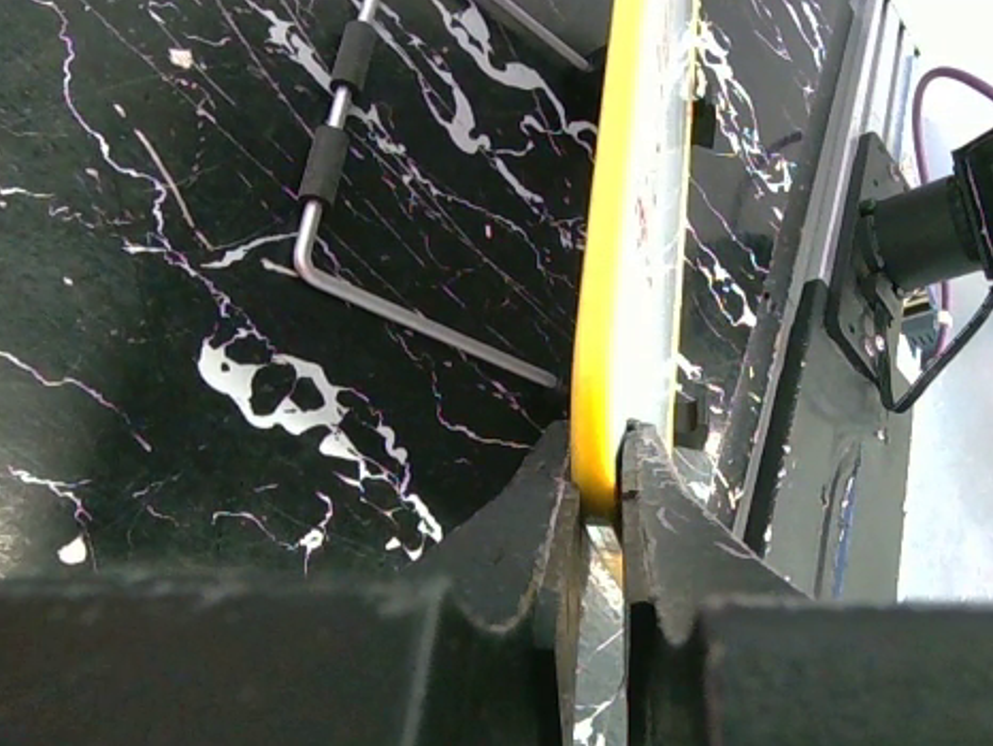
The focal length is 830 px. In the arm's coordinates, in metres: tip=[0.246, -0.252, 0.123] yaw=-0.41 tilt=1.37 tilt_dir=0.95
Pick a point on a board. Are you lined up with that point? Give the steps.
Board: pixel (636, 216)
Where the gripper would land if it went straight down: (293, 526)
Error right in the image ≈ -0.022 m, ignoring height (the point only appears right of the landing spot because of the viewpoint)
Error up in the image ≈ 0.025 m
Image right, in the arm's axes = (cos(yaw), sin(yaw)) = (cos(-0.41), sin(-0.41)) = (0.917, -0.399)
Image up, in the arm's axes = (-sin(yaw), cos(yaw)) = (0.399, 0.917)
Move = error right × image right + error up × image up = -0.022 × (0.917, -0.399) + 0.025 × (0.399, 0.917) = (-0.010, 0.032) m
Goal = tip + move = (0.246, -0.252) + (-0.010, 0.032) = (0.236, -0.220) m
Length of the move = √((-0.010)² + 0.032²) = 0.034 m
Lined up (within 0.02 m)? 0.034 ≥ 0.02, so no
